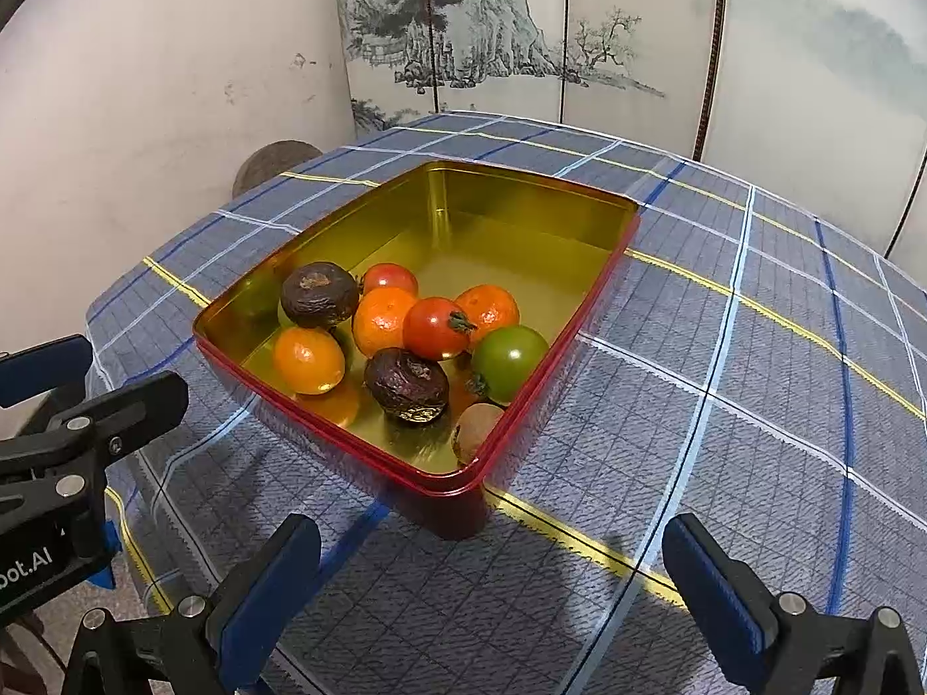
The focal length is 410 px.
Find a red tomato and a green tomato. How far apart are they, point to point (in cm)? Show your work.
Red tomato: pixel (436, 329), depth ≈ 17.7 cm
Green tomato: pixel (506, 356), depth ≈ 17.5 cm
Difference in the image plane ≈ 3.3 cm
Depth difference = 17.7 - 17.5 = 0.2 cm
Distance = √(difference in the image plane² + depth difference²) = √(3.3² + 0.2²) = 3.3 cm
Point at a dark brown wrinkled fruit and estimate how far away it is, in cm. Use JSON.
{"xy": [318, 296], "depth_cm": 17.7}
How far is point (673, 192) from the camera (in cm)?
37.9
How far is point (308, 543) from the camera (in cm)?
9.3
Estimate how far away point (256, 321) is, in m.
0.214
